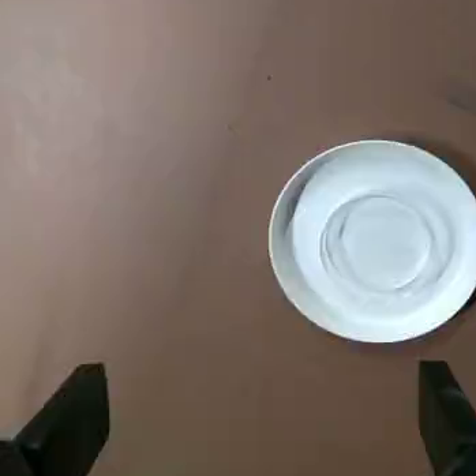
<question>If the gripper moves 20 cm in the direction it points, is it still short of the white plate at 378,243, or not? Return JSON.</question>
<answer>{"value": true}</answer>
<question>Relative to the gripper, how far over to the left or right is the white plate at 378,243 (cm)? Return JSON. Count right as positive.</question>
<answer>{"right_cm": 7.9}</answer>
